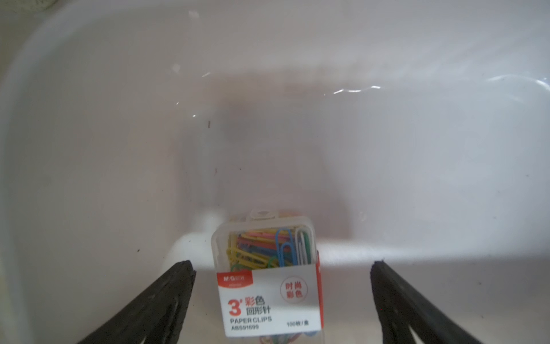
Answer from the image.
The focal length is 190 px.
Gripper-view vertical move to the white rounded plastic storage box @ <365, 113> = up
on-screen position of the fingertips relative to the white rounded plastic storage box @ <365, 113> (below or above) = below
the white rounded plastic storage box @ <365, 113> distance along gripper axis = 1.5 in
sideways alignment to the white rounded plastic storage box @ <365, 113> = 1.8 in to the right
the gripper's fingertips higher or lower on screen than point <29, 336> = higher
